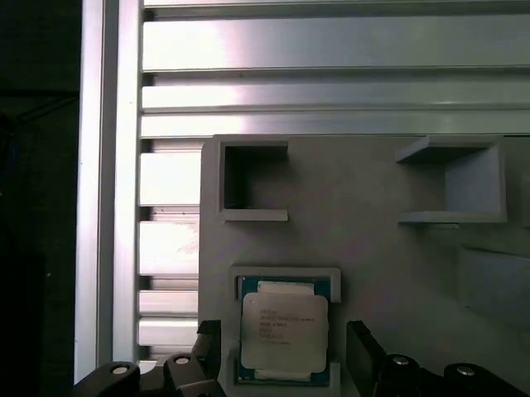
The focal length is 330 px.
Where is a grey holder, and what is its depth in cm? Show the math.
Position in the image: (472, 160)
Edges: (451, 136), (451, 222)
Apparent span = 222 - 136 = 86 px
True span ≈ 3.8 cm
Depth = focal length * true span / apparent span = 330 * 3.8 / 86 = 14.6 cm
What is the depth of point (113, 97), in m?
0.196
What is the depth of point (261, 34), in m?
0.193
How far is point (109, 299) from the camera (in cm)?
19.1
